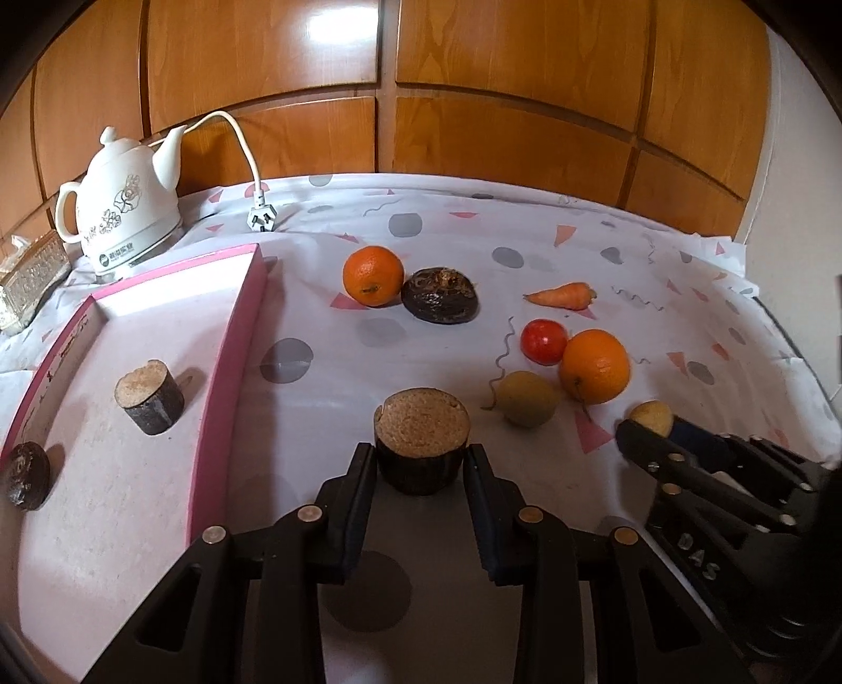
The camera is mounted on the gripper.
Across the image, toward the pink tray seen at (231, 337), which way does the dark round fruit seen at (439, 294) need to go? Left or right? Return JSON.
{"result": "left"}
Is the width of the dark round fruit seen at (439, 294) larger than 3.3 inches? Return JSON.
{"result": false}
On screen, must the dark round fruit seen at (439, 294) move down or up to reach the greenish fruit seen at (526, 398)? Return JSON.
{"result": "down"}
Express, in the camera's frame, the shift needed to bring the pink tray seen at (231, 337) to the location of the greenish fruit seen at (526, 398): left/right, up/down, forward/back. I need it in inches. A rough figure will do. Use signs: + is left and up and forward. Return JSON.
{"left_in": -5, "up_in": -1, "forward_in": 0}
